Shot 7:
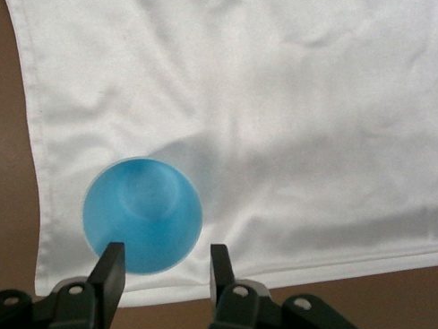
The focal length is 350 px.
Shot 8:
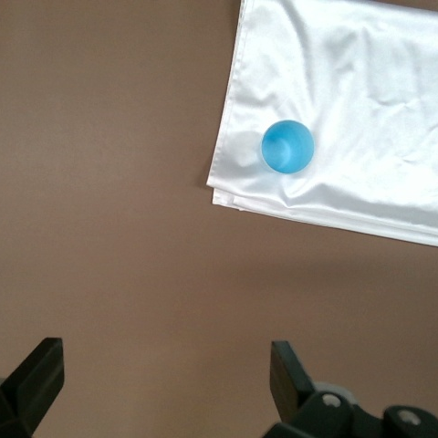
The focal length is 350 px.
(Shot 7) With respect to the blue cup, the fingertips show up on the right side of the frame.
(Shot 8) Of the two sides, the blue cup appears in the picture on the right.
